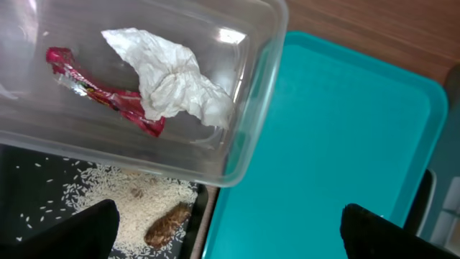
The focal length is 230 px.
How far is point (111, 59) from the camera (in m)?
0.287
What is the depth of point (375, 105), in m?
0.351
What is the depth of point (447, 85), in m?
0.362
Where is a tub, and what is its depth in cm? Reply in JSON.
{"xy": [251, 123], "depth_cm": 22.8}
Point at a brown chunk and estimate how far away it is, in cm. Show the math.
Location: (167, 224)
Edges: (149, 245), (187, 203)
Apparent span = √((187 - 149)² + (245 - 203)²) = 57 px
Actual span ≈ 7.3 cm
Distance from the camera = focal length · actual span / apparent span = 230 · 7.3 / 57 = 29.5 cm
